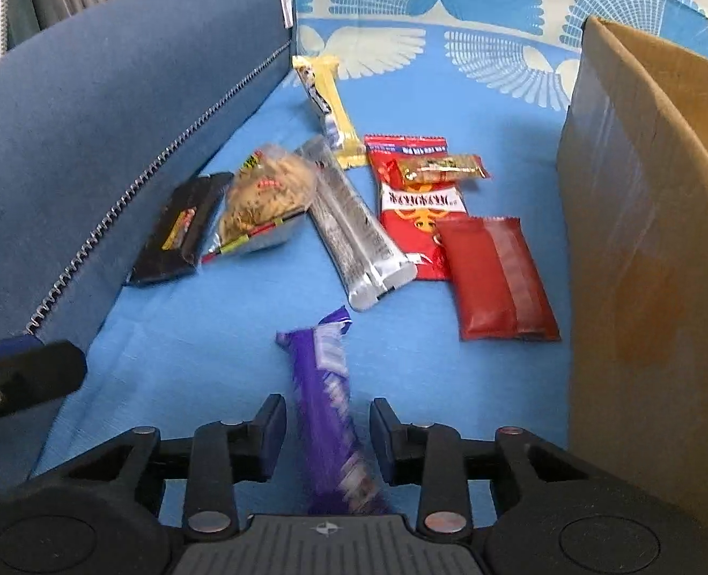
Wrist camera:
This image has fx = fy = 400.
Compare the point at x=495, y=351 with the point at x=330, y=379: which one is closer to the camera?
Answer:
The point at x=330, y=379.
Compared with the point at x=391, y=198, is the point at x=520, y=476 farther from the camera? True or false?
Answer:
False.
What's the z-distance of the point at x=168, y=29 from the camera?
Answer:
Approximately 25.3 centimeters.
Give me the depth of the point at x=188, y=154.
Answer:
Approximately 30.8 centimeters.
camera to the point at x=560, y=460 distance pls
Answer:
Approximately 7.4 centimeters.
